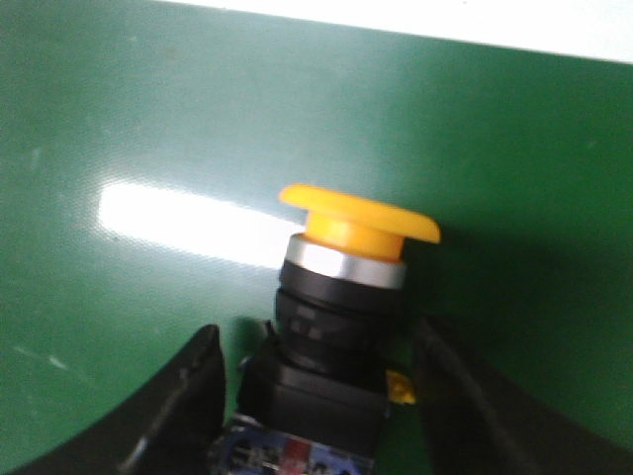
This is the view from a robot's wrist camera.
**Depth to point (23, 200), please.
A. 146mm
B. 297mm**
A

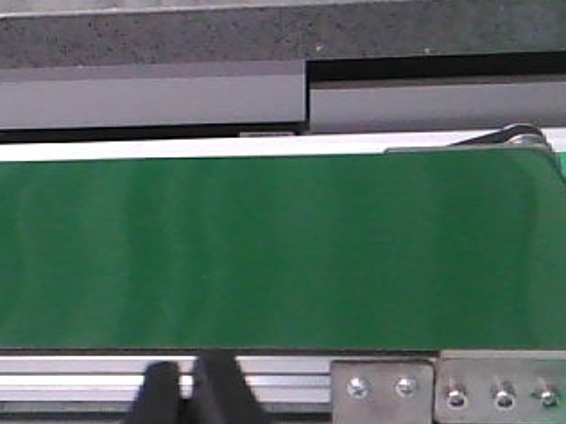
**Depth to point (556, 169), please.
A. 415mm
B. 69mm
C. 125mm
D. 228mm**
A

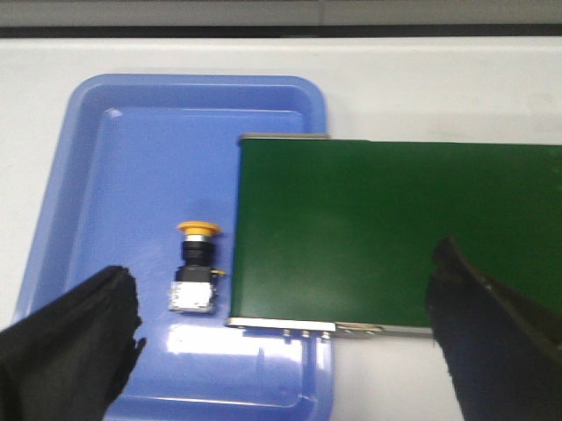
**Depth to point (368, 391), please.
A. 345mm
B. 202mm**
A

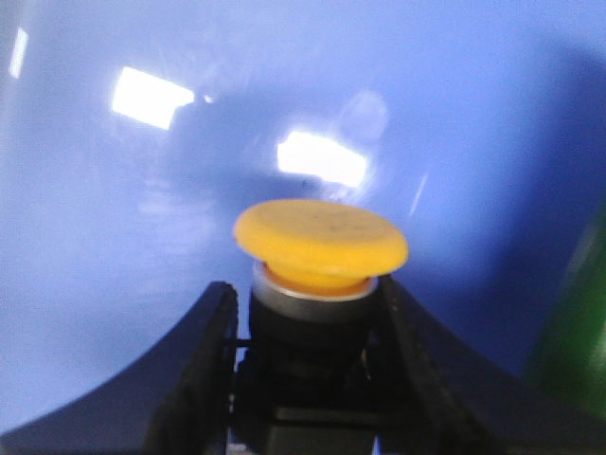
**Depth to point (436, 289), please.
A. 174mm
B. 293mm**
A

